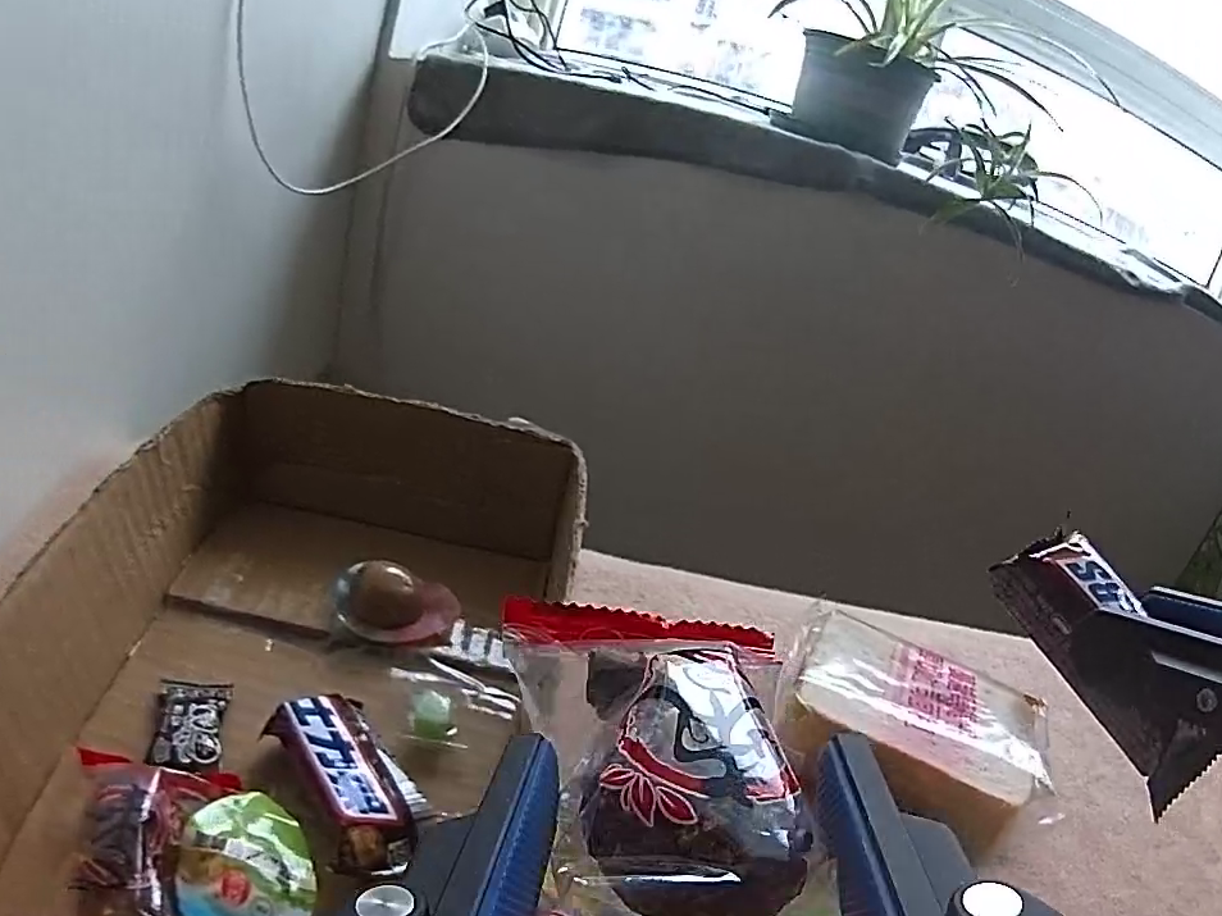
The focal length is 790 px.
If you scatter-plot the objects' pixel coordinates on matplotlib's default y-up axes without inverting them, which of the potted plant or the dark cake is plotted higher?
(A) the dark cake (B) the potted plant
(A)
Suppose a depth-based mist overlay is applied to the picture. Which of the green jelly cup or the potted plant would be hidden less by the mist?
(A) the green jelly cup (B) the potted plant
(A)
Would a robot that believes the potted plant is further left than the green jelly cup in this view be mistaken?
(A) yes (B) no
(A)
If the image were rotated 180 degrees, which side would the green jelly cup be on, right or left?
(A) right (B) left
(A)
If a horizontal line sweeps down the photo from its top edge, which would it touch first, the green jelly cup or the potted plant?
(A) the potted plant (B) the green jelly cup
(A)
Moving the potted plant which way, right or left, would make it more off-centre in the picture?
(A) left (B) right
(B)
